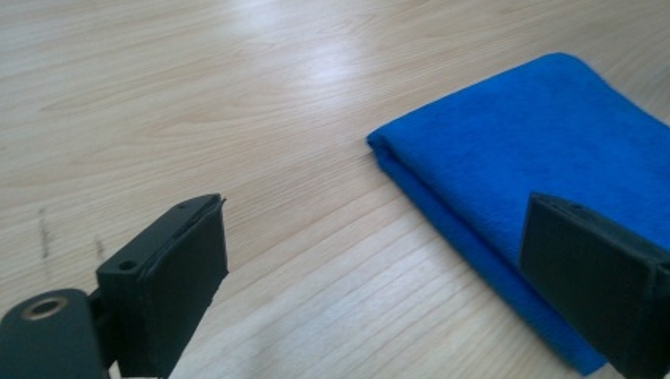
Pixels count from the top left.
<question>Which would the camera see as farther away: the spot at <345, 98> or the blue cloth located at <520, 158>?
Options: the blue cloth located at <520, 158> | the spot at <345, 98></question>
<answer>the spot at <345, 98></answer>
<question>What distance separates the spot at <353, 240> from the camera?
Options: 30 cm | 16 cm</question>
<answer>16 cm</answer>
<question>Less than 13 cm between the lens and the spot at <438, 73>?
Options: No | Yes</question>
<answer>No</answer>
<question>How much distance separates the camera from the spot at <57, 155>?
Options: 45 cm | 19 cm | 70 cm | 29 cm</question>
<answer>19 cm</answer>
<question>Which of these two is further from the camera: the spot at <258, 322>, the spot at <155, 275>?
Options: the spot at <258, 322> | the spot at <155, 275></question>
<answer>the spot at <258, 322></answer>
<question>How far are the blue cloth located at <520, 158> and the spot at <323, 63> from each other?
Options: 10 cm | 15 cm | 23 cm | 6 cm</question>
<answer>15 cm</answer>
